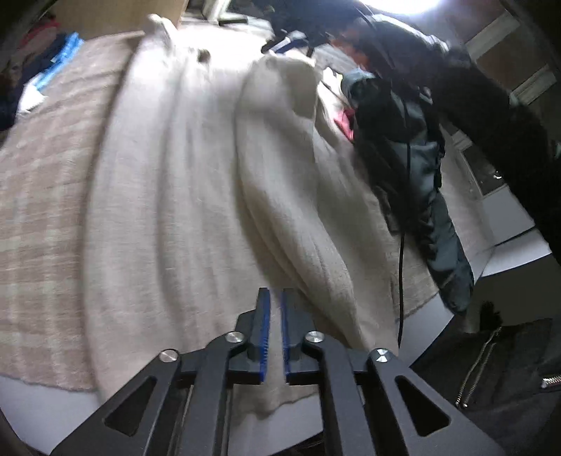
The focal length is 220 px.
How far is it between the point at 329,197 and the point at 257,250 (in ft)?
0.311

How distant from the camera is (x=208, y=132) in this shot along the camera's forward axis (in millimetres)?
178

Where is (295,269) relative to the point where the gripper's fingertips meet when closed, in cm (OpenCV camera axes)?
(1.3, -1.1, 2.3)

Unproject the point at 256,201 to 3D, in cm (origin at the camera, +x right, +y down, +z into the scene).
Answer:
(-1.5, -2.5, 15.7)

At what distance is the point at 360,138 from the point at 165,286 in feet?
0.905

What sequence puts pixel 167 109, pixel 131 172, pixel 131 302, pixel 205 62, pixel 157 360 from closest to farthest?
pixel 157 360 → pixel 131 302 → pixel 131 172 → pixel 167 109 → pixel 205 62

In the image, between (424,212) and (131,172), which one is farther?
(424,212)

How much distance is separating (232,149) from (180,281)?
123 millimetres

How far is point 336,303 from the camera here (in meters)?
0.142

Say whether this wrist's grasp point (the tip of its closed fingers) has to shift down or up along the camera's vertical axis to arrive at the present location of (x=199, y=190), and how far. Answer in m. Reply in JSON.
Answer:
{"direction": "up", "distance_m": 0.069}

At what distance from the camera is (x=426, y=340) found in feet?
0.754

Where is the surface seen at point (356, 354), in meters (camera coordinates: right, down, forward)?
(0.032, 0.048, 0.073)

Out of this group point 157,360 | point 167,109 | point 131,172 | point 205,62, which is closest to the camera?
point 157,360

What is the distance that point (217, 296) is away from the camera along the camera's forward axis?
0.136 meters

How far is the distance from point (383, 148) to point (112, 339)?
1.112 ft

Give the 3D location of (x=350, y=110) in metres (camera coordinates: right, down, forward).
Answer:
(0.114, -0.195, 0.280)

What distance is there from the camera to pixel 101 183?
0.401 ft

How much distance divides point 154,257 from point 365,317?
177 millimetres

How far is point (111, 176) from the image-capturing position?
12.7 centimetres

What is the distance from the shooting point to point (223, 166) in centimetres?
17.2

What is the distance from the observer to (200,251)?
0.141 meters

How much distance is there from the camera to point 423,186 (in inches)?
9.58

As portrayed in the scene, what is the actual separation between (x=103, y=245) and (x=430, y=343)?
0.401 metres

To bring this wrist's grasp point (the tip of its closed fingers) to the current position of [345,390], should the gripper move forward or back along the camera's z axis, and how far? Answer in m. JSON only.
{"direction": "back", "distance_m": 0.079}

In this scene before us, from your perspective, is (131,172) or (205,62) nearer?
(131,172)

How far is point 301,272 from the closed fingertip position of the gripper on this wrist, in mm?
25

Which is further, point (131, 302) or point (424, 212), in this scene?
point (424, 212)
